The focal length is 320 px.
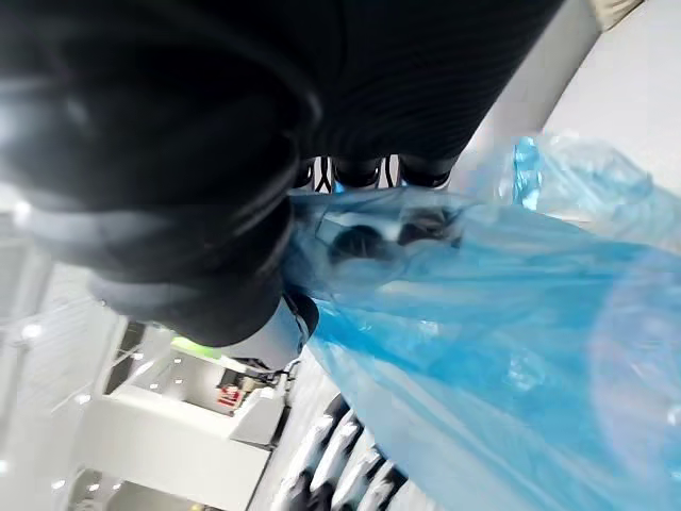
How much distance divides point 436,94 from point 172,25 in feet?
0.147

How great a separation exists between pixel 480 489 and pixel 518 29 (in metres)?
0.172

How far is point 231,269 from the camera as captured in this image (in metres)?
0.060

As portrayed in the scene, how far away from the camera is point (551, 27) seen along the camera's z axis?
0.676m

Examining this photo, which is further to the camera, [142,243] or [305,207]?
[305,207]

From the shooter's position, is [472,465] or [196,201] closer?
[196,201]

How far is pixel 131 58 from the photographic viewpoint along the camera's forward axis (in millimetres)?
37

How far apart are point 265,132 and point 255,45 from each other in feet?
0.037

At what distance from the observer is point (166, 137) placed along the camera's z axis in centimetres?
4.0

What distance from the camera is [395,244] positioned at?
4.46 inches

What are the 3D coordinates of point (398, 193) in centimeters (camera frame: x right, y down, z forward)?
(2.3, -2.6, 11.1)

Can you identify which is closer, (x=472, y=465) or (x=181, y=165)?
(x=181, y=165)

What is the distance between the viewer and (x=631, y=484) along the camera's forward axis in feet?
0.462

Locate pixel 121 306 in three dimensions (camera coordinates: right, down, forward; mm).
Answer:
(-40, 7, 61)

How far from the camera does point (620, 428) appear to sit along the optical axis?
14.8 centimetres

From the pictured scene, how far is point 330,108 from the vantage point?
61 millimetres

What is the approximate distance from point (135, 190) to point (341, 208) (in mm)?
73

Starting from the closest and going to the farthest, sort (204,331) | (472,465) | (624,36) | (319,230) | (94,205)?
(94,205) < (204,331) < (319,230) < (472,465) < (624,36)

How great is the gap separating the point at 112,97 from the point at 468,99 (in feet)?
0.198

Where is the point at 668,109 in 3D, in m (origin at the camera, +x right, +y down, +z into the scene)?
(0.452, -0.213, 0.417)

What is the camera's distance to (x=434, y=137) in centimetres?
7.7

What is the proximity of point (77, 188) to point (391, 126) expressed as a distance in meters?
0.059

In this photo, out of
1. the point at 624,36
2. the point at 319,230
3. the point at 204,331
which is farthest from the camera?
the point at 624,36
